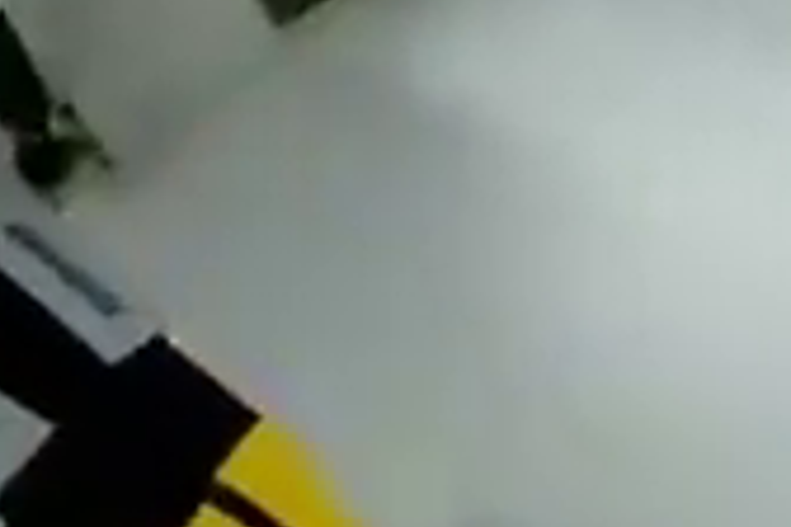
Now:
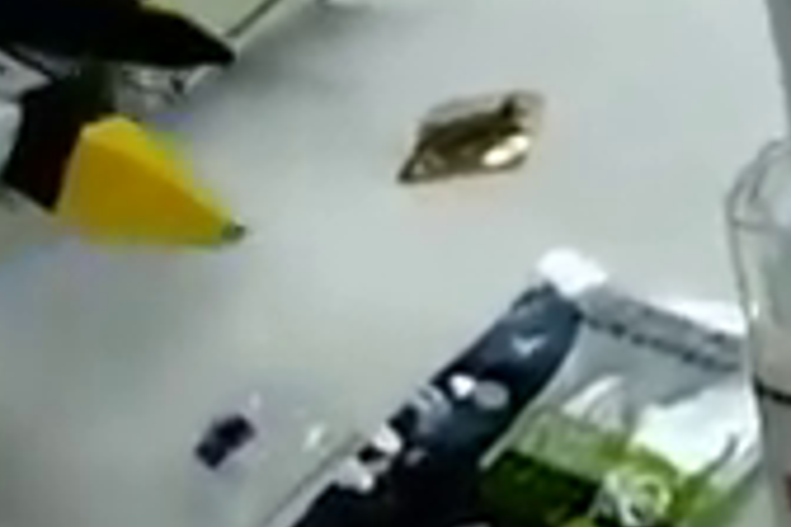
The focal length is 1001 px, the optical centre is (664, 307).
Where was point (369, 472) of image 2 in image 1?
out of view
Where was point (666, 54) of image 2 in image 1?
out of view
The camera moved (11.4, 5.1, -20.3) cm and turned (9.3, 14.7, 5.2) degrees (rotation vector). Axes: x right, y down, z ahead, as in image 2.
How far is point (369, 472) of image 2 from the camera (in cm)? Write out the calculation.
Match in image 1: out of view, so can't triangulate
Depth by eye: about 30.5 cm
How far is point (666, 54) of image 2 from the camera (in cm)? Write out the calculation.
Match in image 1: out of view, so can't triangulate
Depth by eye: about 48.6 cm
